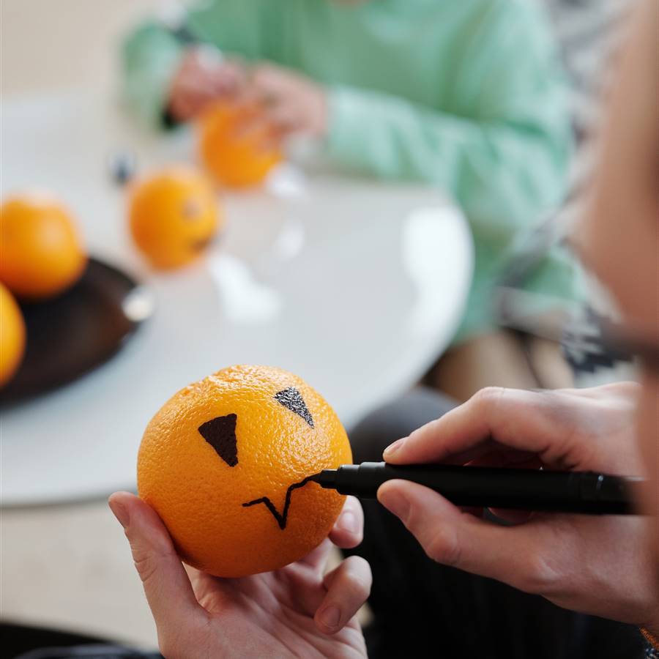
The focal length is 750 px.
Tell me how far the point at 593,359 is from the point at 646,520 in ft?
0.35

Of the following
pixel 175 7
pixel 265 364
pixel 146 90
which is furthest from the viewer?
pixel 175 7

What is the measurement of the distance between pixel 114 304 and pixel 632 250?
49 cm

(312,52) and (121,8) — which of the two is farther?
(121,8)

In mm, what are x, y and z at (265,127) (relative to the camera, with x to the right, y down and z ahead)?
(-72, -229, 846)

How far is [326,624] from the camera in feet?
1.12

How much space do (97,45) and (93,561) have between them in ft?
5.44

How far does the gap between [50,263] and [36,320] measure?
48 millimetres

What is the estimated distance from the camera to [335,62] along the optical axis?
1132 mm

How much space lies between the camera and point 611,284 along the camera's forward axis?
8.7 inches

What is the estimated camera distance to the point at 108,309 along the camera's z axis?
615mm

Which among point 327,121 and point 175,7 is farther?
point 175,7

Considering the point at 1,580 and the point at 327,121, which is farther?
the point at 327,121

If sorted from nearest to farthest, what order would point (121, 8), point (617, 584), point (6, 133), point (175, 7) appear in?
point (617, 584) → point (6, 133) → point (175, 7) → point (121, 8)

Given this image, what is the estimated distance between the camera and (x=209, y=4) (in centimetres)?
119

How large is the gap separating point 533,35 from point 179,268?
63 centimetres

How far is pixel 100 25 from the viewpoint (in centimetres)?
209

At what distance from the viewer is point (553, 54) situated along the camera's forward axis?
5.04 feet

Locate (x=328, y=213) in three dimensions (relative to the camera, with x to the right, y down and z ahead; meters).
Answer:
(0.00, -0.12, 0.80)

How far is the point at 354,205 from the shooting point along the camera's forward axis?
2.71 ft

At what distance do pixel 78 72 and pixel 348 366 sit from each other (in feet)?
5.36

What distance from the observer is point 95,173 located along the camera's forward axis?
86 cm

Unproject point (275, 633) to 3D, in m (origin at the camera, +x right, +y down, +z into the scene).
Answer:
(-0.03, 0.14, 0.35)
